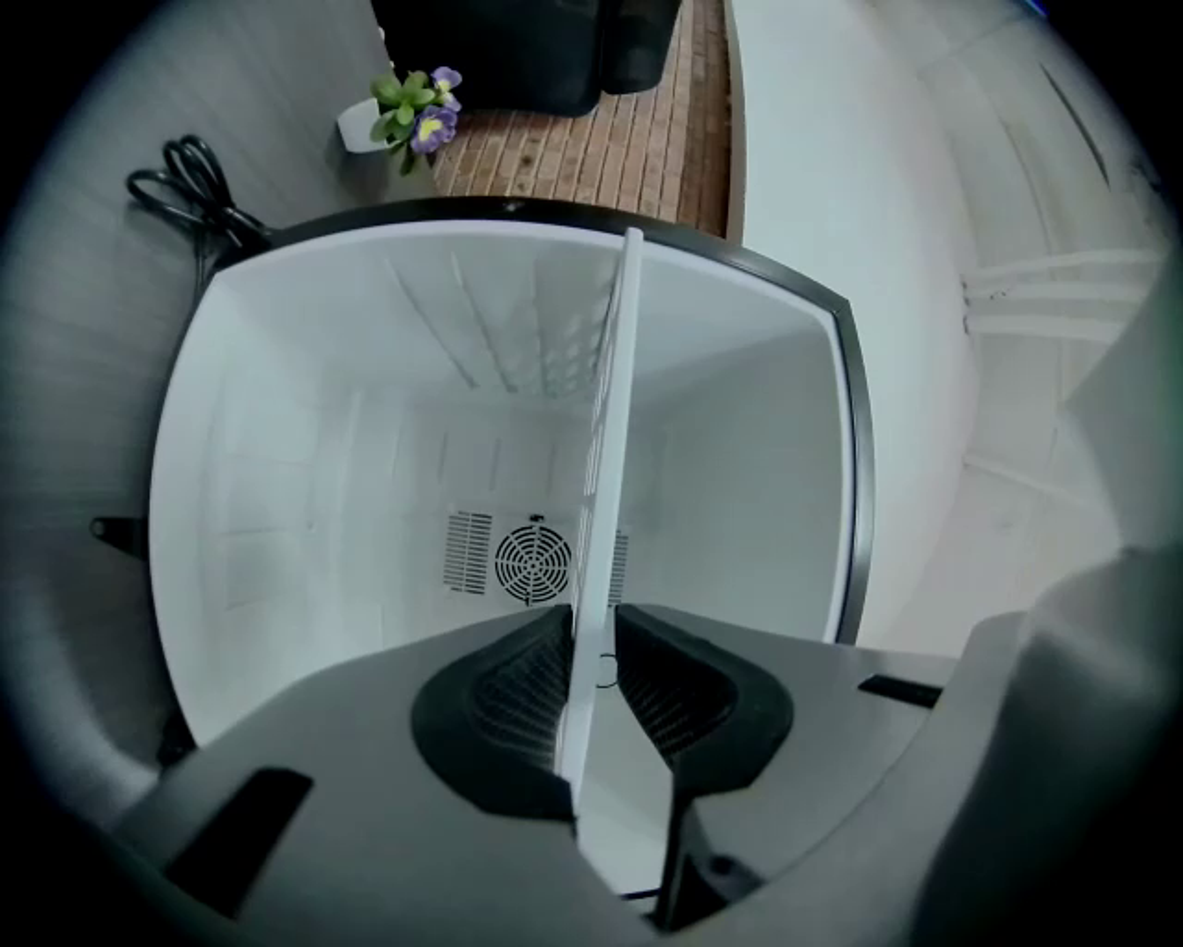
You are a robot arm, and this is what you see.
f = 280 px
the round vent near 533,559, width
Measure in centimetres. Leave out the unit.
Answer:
8.1
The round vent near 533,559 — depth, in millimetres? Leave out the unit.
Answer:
273
